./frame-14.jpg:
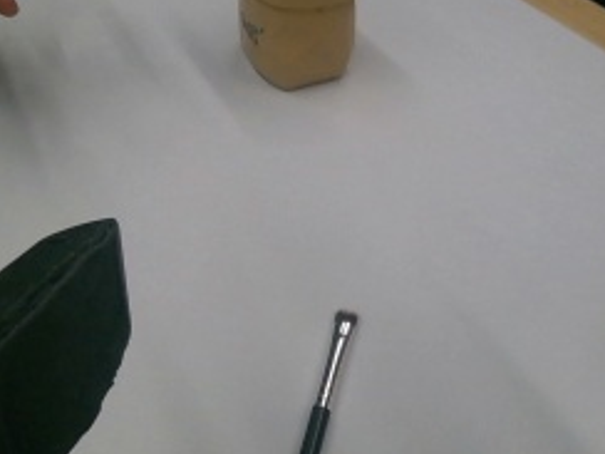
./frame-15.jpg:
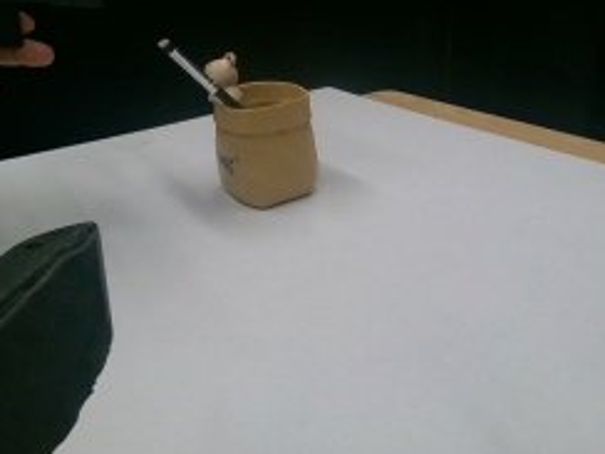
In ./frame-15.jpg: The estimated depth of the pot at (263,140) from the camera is thirty-eight centimetres.
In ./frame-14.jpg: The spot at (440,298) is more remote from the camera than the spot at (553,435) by four centimetres.
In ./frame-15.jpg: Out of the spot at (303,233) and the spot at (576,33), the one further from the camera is the spot at (576,33).
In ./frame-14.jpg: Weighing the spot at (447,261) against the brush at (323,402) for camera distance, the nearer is the brush at (323,402).
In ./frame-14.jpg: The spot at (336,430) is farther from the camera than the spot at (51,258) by fourteen centimetres.
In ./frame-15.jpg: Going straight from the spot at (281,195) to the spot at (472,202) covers fourteen centimetres.
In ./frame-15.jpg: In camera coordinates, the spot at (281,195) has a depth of forty centimetres.
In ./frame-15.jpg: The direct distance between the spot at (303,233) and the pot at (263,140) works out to seven centimetres.
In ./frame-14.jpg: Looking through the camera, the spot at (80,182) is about twenty-nine centimetres away.
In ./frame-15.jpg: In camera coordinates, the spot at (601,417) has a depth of twenty-one centimetres.
